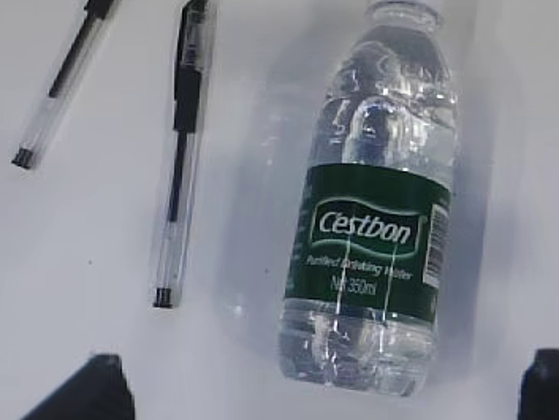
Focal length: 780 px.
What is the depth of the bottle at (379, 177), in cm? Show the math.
Physical span ≈ 5.6 cm
Edges: (309, 170), (451, 185)
Span in pixels = √((451 − 309)² + (185 − 170)²) = 143 px
Depth = focal length × physical span / span in pixels = 780 × 5.6 / 143 = 30.5 cm
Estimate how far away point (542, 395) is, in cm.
10.5
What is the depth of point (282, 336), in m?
0.296
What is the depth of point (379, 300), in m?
0.281
